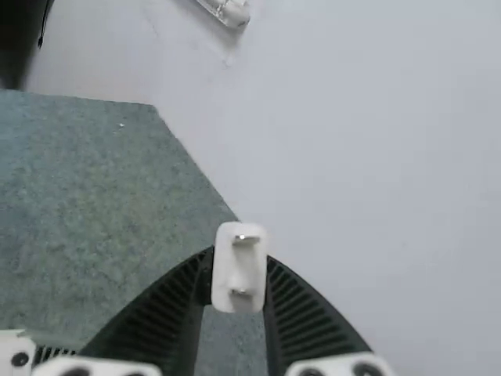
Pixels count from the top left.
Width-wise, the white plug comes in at 0.018 m.
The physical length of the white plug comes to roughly 0.030 m.
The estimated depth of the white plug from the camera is 0.121 m.
